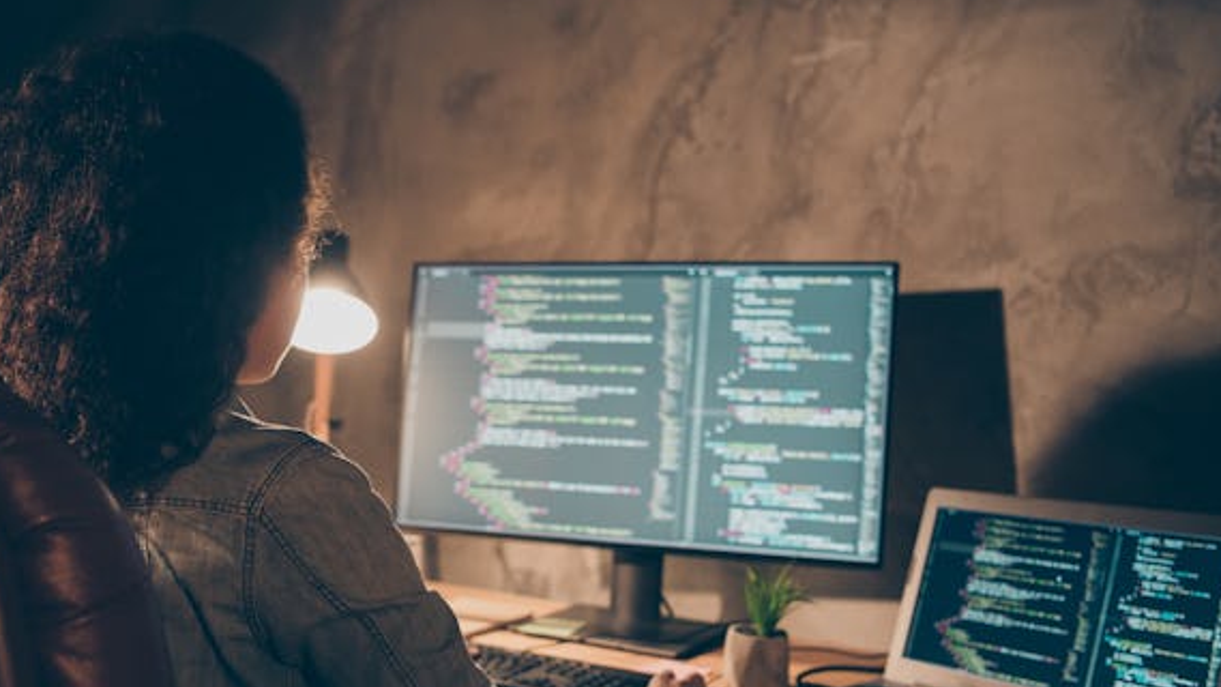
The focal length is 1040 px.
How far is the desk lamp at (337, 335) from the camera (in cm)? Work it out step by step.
Edge pixels: (349, 246), (305, 425)
Real size ≈ 28.7 cm
Size in the image = √((349 − 305)² + (425 − 246)²) = 184 px
Distance = focal length × real size ÷ size in the image = 1040 × 28.7 ÷ 184 = 162.2 cm
